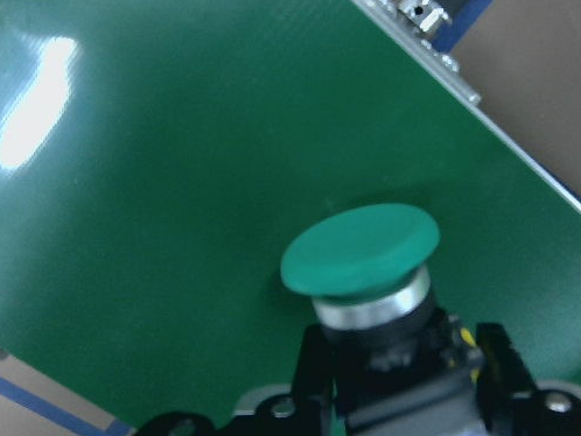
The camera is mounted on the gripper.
What would a ruler say the green-capped button is, lengthwise (inches)?
=> about 1.7 in
Compute the depth of the green-capped button in camera coordinates. Use inches.
=> about 5.3 in
